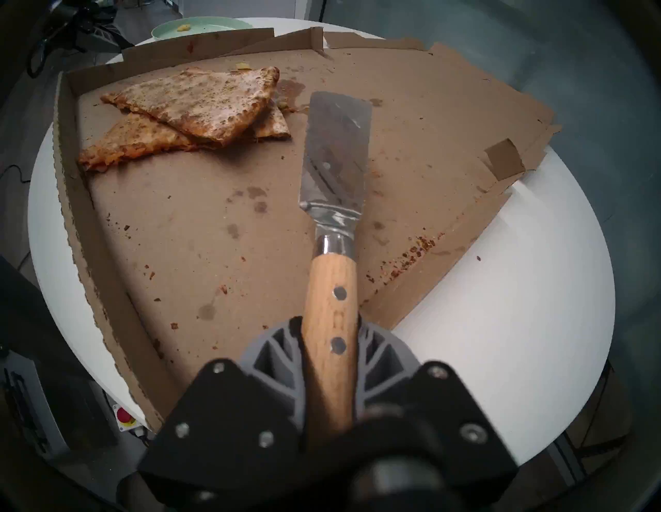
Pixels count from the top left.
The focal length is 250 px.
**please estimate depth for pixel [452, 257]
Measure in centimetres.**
17.6 centimetres.

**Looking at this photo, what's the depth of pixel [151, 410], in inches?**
3.2 inches.

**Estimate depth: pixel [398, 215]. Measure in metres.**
0.231 metres.

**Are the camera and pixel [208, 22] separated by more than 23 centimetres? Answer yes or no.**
Yes.

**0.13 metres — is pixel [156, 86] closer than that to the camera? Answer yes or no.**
No.

